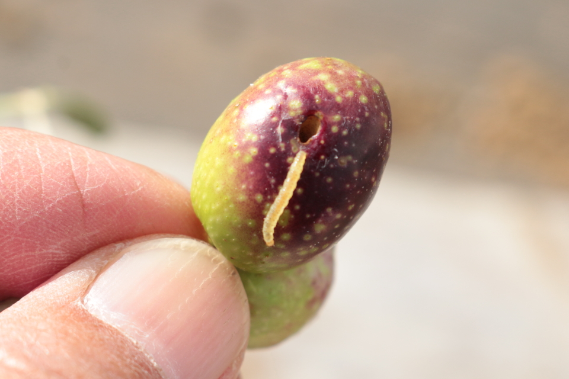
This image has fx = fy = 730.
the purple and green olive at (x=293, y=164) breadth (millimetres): 16
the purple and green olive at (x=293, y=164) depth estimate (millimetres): 65
